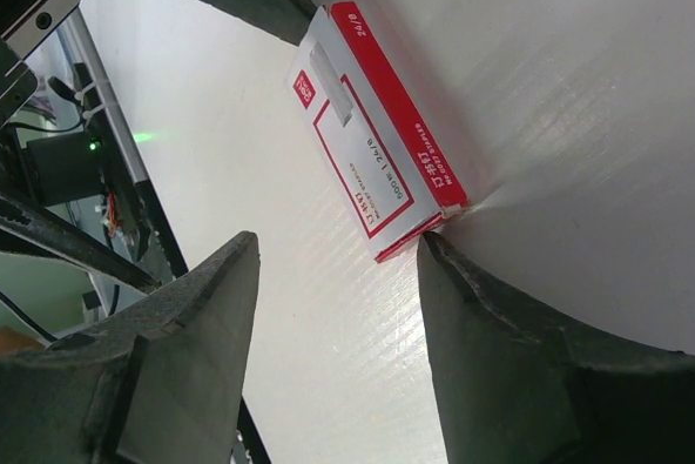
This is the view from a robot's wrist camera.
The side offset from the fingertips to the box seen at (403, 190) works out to 1.8 cm to the right.
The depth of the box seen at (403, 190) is 13.6 cm.
